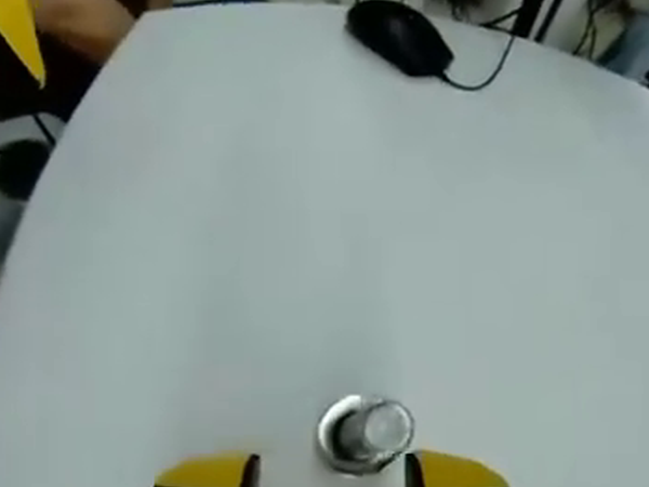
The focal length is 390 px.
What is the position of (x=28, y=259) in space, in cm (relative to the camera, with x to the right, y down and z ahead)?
(-19.1, 0.5, 20.4)

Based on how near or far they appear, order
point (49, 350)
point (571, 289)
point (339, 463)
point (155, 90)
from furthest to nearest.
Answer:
point (155, 90), point (571, 289), point (49, 350), point (339, 463)

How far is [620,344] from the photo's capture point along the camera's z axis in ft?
0.638

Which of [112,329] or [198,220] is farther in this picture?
[198,220]

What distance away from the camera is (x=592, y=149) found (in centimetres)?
28.3

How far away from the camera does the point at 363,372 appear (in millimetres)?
183

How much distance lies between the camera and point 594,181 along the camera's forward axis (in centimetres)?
26.3

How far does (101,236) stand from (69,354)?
0.074 metres

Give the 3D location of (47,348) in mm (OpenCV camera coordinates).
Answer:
(-156, 55, 177)

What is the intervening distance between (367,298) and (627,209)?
0.782 ft

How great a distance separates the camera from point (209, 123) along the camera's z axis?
10.36 inches

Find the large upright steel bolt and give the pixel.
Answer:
(363, 432)

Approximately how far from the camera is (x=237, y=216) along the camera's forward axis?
0.224 metres

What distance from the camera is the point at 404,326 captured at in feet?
0.642

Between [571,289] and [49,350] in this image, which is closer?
[49,350]

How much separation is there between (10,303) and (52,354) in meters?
0.053

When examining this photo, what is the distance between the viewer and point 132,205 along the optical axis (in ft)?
0.741

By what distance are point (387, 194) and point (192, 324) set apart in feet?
0.445
